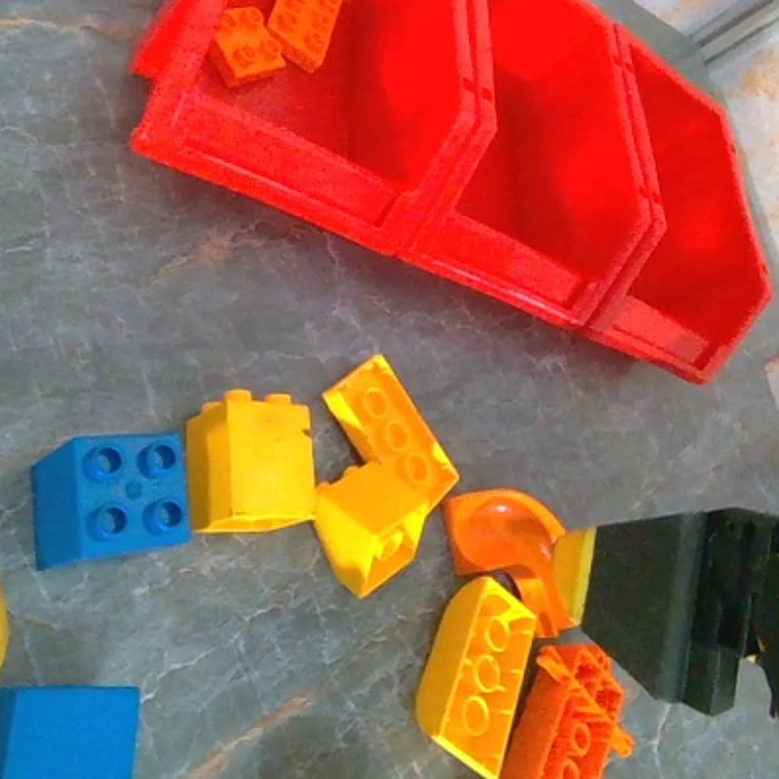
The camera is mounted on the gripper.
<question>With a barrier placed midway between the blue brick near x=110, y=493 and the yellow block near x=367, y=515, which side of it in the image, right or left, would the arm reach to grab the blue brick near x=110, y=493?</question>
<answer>left</answer>
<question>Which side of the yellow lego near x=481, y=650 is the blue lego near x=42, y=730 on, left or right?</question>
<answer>left</answer>
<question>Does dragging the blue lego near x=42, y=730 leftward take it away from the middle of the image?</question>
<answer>yes</answer>
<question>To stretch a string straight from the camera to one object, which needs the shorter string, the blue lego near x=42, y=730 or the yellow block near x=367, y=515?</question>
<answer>the blue lego</answer>
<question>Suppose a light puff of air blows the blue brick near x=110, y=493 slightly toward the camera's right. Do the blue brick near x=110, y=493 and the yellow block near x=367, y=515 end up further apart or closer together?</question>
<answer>closer together</answer>
